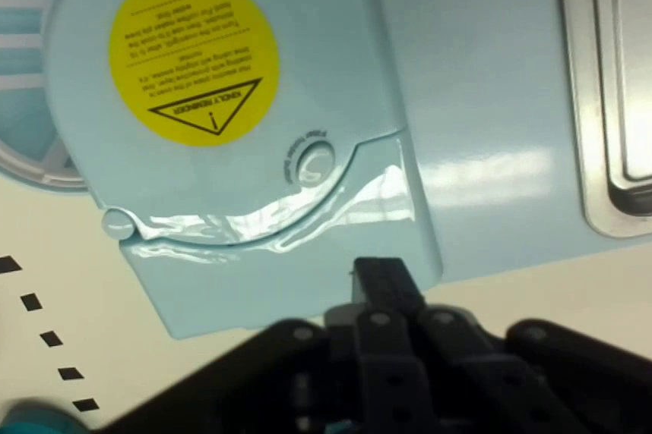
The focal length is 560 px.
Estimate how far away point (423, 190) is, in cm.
23.1
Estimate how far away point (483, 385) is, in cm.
9.7
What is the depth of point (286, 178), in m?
0.229
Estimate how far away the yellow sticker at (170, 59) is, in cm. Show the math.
True span: about 6.5 cm
Opposite edges: (109, 59), (278, 59)
Span in the image = 278 - 109 = 169 px
Distance from the camera = focal length * true span / span in the image = 560 * 6.5 / 169 = 21.5 cm
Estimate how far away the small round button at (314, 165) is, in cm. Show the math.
True span: about 2.0 cm
Opposite edges: (300, 185), (329, 145)
Span in the image = sqrt((329 - 300)^2 + (185 - 145)^2) = 49 px
Distance from the camera = focal length * true span / span in the image = 560 * 2.0 / 49 = 22.9 cm
